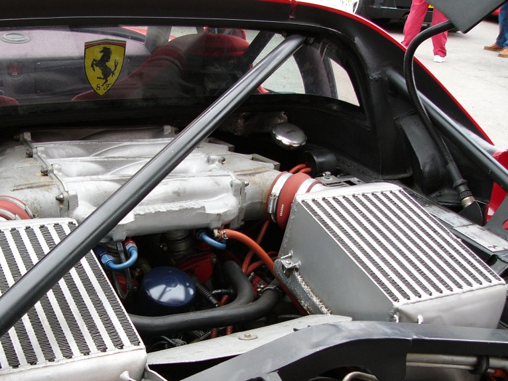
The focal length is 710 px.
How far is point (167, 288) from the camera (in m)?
1.20
